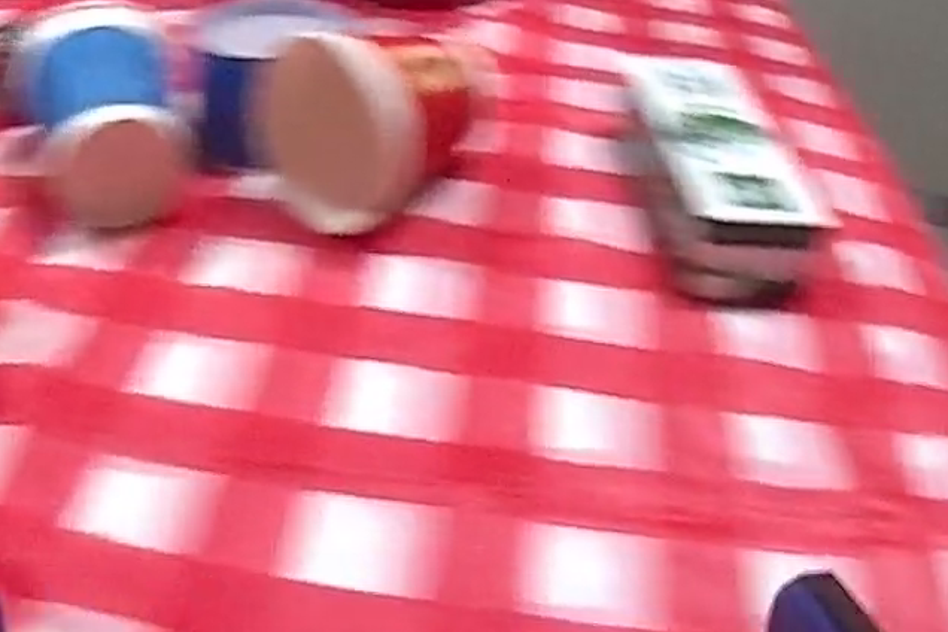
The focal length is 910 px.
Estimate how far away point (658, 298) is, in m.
0.33
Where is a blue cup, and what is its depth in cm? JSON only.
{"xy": [240, 39], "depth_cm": 36.7}
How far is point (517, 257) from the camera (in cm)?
34.0
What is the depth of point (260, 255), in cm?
33.8
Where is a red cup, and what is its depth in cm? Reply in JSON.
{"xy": [356, 112], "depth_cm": 31.7}
